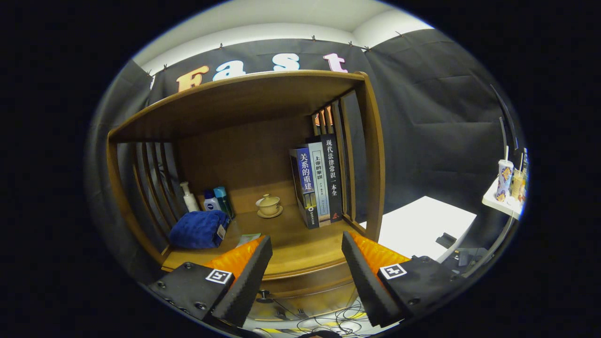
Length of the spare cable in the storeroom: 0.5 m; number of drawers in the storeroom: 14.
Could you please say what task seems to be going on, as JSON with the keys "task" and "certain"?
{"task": "reaching towards a wooden shelf holding books, bottles and a lidded cup", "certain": false}
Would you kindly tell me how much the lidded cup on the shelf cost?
The photo can't show its price.
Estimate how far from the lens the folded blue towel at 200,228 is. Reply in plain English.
That's 34.9 cm.
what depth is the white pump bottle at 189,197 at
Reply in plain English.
Estimated at 46.9 cm.
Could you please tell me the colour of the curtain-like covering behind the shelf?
Black
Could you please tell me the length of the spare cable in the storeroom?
The spare cable in the storeroom is 0.5 m long.
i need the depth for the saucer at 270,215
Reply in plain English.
52.3 cm or so.
